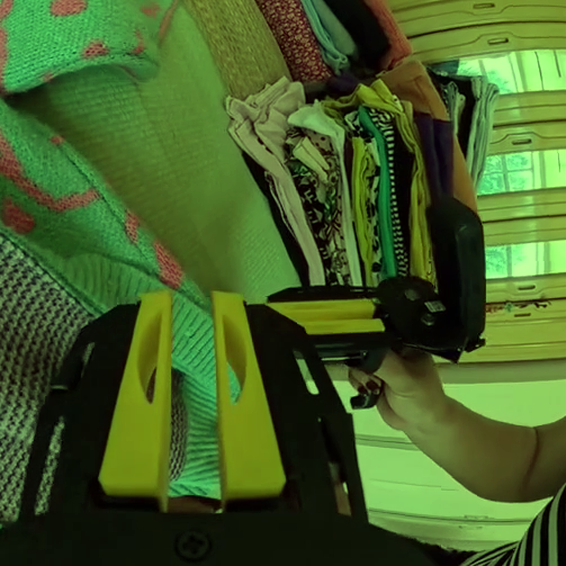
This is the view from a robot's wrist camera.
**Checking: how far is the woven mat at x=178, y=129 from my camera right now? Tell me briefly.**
32.8 cm.

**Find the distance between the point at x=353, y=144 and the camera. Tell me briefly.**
Looks like 48.8 cm.

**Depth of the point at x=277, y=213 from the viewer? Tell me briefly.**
It's 53.5 cm away.

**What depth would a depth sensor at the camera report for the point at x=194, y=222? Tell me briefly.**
Depth: 33.8 cm.

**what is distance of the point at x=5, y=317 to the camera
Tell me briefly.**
Estimated at 12.5 cm.

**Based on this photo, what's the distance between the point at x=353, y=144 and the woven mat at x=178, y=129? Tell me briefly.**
Best guess: 28.4 cm.

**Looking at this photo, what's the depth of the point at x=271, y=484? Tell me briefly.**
Roughly 6.2 cm.

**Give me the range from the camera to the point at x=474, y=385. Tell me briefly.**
Its depth is about 159.1 cm.

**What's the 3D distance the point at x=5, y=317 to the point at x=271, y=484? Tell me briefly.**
16.1 cm

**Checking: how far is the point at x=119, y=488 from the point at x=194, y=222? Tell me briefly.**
Estimated: 31.4 cm.

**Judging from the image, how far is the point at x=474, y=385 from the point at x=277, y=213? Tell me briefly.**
approx 165.9 cm

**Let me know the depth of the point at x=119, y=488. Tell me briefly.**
Depth: 5.2 cm.

